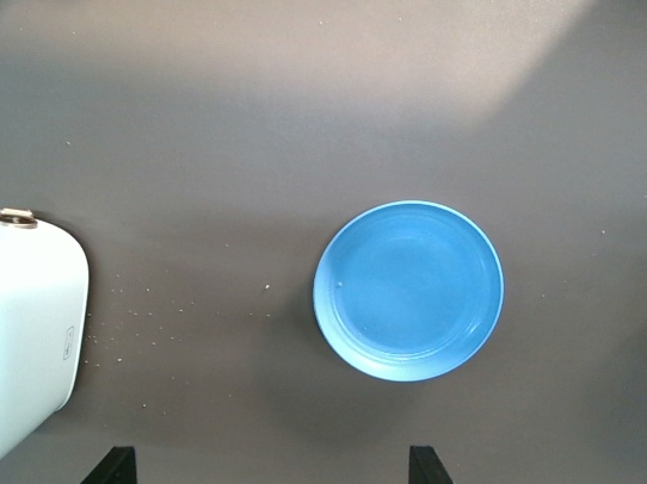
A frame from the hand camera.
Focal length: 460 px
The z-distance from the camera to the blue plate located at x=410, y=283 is 0.504 m.
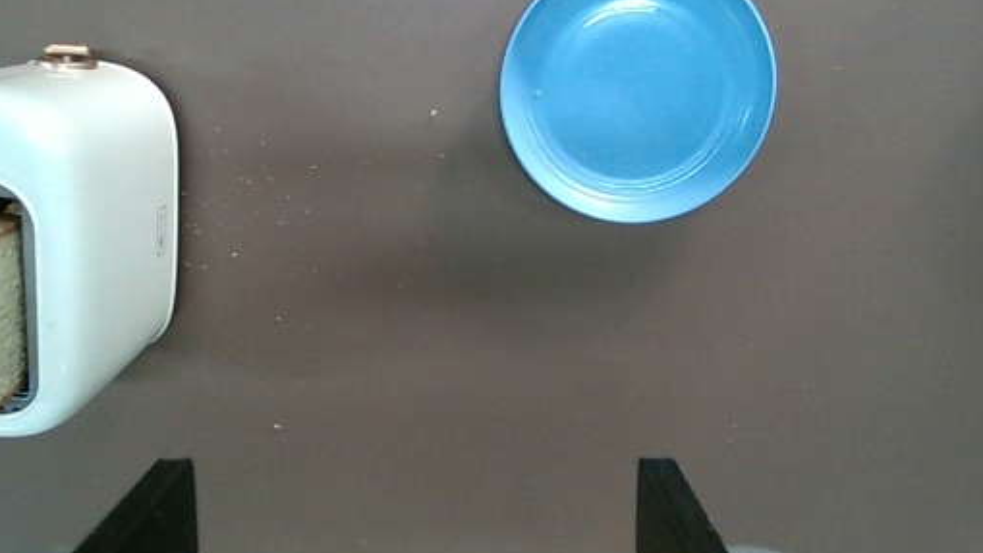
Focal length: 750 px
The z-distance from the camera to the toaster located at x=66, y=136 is 0.434 m.
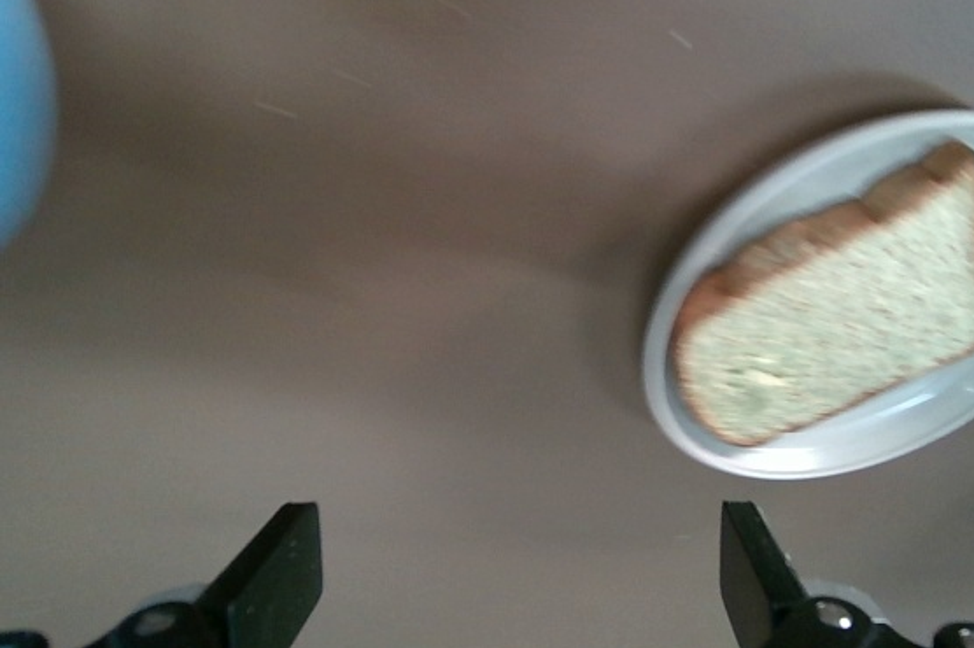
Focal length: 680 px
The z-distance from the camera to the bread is 0.301 m.
